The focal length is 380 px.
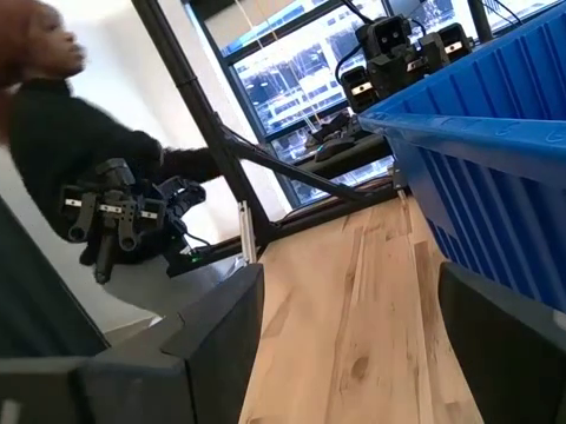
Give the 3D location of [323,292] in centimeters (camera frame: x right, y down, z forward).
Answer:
(5.8, 11.3, 53.5)

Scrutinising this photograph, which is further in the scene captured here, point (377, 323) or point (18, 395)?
point (377, 323)

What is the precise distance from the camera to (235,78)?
3.22m

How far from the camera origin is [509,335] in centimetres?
6.9

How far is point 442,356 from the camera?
1.067 feet

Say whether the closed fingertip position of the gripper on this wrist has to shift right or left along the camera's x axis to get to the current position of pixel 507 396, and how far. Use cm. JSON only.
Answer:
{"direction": "right", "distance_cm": 2.3}

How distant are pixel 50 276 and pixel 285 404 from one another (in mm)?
2124

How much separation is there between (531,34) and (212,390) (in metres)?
0.55

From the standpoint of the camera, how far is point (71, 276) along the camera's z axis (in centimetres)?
230.4

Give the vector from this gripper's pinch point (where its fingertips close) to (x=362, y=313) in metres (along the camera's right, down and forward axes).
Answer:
(0.073, 0.100, 0.334)

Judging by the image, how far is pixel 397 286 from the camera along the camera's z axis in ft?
1.50

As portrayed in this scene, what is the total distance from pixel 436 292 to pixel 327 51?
2965mm

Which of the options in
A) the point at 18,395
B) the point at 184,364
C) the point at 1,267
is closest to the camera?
the point at 18,395

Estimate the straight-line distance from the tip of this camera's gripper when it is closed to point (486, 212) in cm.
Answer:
15.3

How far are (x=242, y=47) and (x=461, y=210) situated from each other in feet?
10.41

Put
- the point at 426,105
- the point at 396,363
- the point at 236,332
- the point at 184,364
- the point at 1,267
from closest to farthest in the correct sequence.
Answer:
the point at 184,364, the point at 236,332, the point at 396,363, the point at 426,105, the point at 1,267

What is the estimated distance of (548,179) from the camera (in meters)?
0.13

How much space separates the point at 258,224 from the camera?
33.54 inches

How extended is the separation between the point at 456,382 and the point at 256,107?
3.17 meters

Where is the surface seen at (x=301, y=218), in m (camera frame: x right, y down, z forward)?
(0.043, 0.014, 0.853)

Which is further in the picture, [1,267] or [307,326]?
[1,267]

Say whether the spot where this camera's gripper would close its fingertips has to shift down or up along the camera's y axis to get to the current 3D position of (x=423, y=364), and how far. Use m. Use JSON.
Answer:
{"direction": "down", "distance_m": 0.116}

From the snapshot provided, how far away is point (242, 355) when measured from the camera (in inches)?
3.41

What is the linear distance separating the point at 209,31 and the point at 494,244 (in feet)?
10.92

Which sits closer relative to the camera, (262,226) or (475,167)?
(475,167)

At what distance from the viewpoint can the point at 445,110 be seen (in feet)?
1.49

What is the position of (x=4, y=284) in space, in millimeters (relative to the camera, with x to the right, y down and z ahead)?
(-1277, 334, 1876)
